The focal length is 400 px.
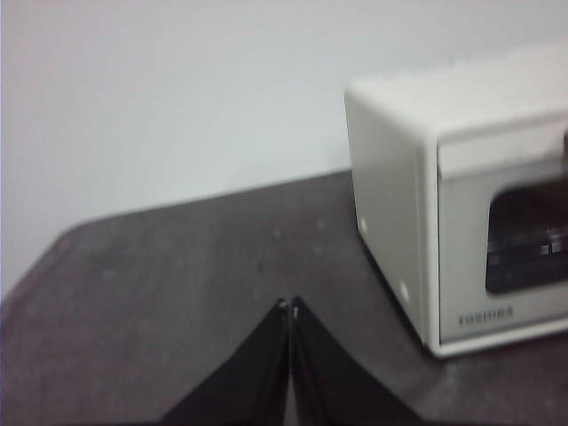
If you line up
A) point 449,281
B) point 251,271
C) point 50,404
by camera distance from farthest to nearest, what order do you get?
point 251,271 → point 50,404 → point 449,281

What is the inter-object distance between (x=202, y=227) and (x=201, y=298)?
192 millimetres

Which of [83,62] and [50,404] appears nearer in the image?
[50,404]

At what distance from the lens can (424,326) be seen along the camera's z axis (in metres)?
0.302

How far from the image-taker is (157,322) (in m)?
0.445

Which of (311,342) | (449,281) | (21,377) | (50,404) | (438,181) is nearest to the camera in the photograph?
(311,342)

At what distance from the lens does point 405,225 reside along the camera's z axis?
294mm

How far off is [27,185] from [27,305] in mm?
280

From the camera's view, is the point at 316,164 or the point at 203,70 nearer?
the point at 203,70

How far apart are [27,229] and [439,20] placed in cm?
80.9

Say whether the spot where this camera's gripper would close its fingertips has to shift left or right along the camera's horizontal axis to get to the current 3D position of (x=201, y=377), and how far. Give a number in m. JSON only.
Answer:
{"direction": "left", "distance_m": 0.081}

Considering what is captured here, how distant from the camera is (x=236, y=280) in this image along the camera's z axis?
0.494 m

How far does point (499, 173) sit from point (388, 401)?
209mm

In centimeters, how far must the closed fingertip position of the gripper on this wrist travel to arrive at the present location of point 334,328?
28.1

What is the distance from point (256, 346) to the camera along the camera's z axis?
0.089 metres

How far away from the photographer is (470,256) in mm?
268

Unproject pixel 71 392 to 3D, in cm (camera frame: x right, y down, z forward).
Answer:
(-20.2, 16.5, 37.3)

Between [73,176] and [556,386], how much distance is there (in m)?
0.737

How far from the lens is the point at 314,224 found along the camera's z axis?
58.8 centimetres

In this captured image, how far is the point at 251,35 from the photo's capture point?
2.106ft

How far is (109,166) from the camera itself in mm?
710

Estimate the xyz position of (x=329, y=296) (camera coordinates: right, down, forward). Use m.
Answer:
(0.042, 0.090, 0.434)

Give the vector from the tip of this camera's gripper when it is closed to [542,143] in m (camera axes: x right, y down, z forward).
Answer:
(0.144, -0.070, 0.110)

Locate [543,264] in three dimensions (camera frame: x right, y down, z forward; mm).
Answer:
(184, 37, 294)

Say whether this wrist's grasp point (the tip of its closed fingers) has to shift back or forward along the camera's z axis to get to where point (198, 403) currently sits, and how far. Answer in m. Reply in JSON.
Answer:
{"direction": "back", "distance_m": 0.054}

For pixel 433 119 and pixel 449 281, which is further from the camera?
pixel 449 281

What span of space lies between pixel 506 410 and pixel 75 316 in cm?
45.3
